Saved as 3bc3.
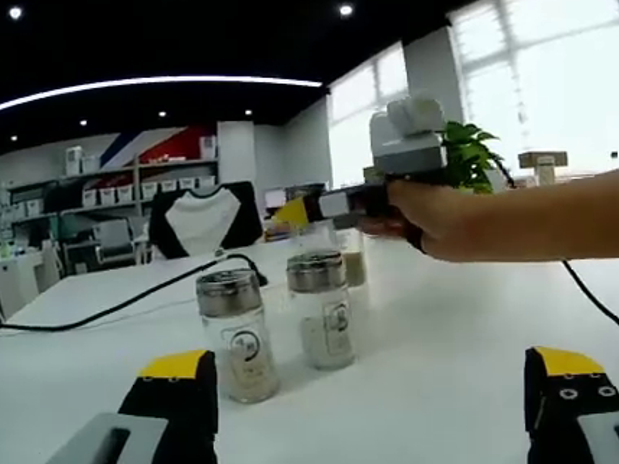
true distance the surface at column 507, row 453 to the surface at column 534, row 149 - 2.49 m
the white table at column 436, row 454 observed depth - 0.11 m
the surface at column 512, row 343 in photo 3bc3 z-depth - 0.19 m
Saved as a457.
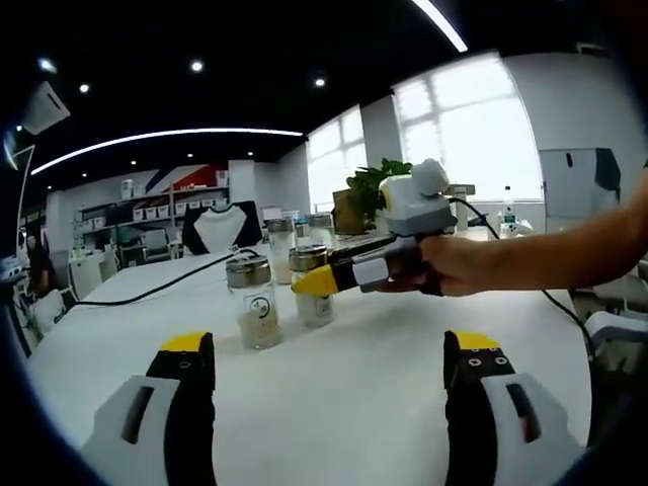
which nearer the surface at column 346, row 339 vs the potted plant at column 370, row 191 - the surface at column 346, row 339
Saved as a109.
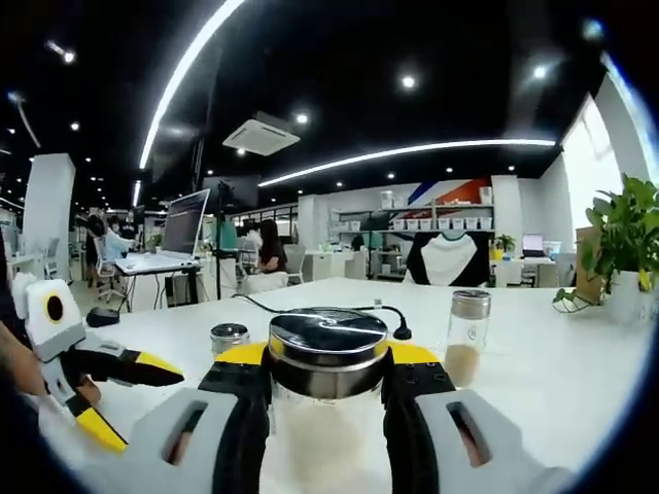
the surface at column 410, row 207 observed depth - 4.86 m
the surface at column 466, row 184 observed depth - 4.17 m
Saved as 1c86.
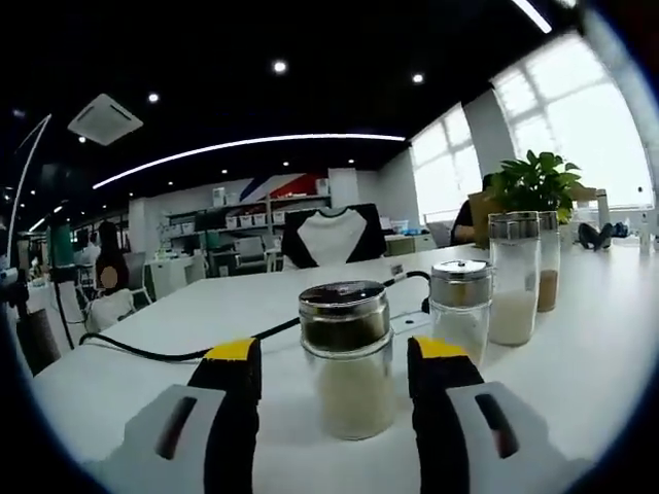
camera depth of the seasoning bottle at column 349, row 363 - 0.08 m
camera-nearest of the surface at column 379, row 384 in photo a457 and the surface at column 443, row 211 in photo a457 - the surface at column 379, row 384 in photo a457
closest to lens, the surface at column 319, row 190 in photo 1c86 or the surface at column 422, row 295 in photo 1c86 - the surface at column 422, row 295 in photo 1c86
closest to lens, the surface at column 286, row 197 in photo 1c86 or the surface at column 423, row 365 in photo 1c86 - the surface at column 423, row 365 in photo 1c86
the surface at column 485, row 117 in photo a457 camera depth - 1.54 m
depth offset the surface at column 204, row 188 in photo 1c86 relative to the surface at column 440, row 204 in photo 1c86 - 1.18 m
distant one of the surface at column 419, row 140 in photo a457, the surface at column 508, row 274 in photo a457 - the surface at column 419, row 140 in photo a457
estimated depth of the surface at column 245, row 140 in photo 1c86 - 3.05 m
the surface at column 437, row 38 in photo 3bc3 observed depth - 2.37 m
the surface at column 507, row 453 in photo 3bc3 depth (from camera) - 0.09 m
